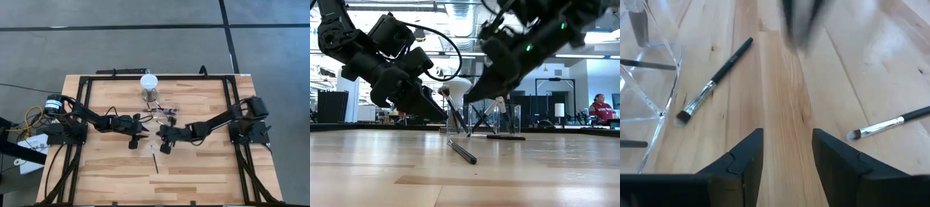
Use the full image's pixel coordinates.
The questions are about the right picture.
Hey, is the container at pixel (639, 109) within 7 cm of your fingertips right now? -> No.
